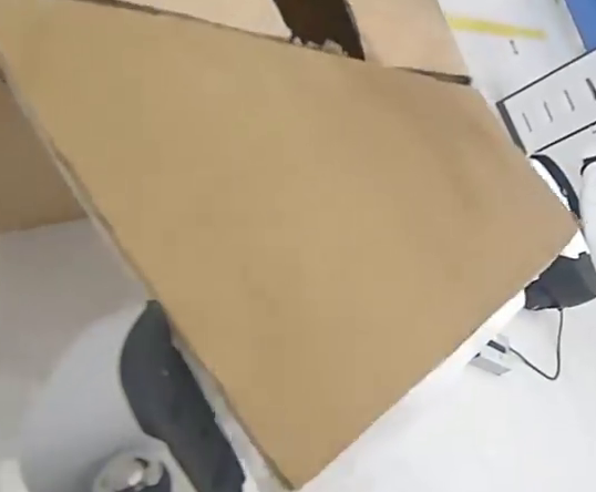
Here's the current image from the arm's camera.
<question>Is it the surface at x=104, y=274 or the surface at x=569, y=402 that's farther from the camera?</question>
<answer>the surface at x=569, y=402</answer>
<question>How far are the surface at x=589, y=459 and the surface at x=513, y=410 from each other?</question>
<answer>2.6 ft</answer>
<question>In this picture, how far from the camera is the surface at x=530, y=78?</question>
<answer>12.6 ft</answer>
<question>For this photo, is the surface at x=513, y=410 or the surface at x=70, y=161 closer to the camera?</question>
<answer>the surface at x=70, y=161</answer>
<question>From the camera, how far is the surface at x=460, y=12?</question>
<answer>10.2 ft</answer>
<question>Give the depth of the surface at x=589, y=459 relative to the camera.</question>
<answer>7.0 ft</answer>
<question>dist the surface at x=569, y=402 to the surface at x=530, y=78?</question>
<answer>8.5 ft</answer>
